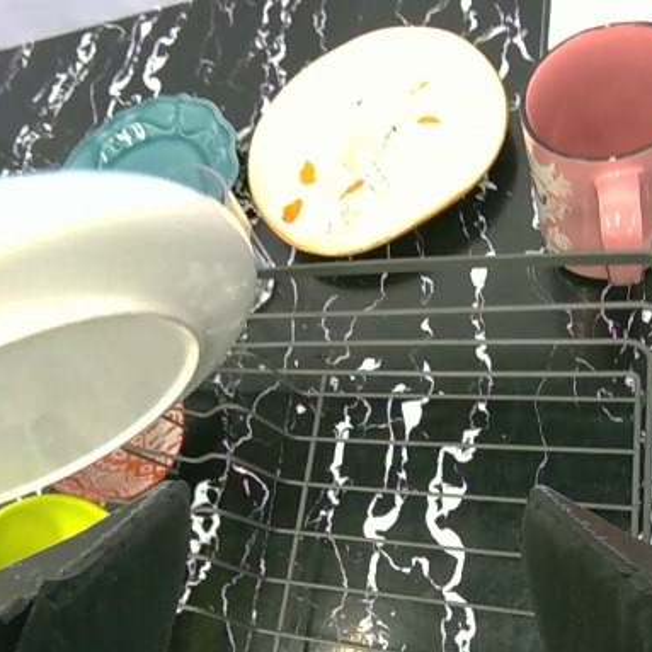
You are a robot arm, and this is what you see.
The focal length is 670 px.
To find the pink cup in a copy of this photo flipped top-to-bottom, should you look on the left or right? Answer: right
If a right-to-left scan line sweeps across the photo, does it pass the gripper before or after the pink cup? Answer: after
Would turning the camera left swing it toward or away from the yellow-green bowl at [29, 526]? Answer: toward
